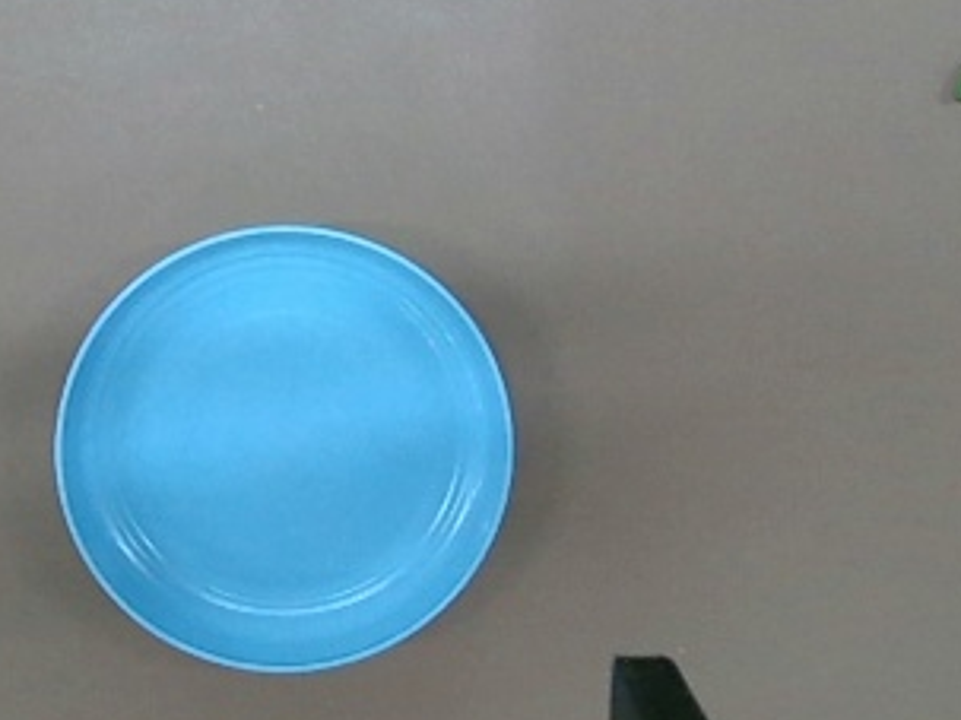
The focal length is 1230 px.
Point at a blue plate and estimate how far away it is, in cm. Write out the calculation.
Location: (280, 451)
Edge pixels: (58, 448), (512, 448)
Size in pixels = 512 - 58 = 454 px
Physical size: about 19.7 cm
Distance = focal length * physical size / size in pixels = 1230 * 19.7 / 454 = 53.4 cm
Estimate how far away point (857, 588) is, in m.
0.572
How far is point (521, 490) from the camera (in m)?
0.561
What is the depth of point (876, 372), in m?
0.563
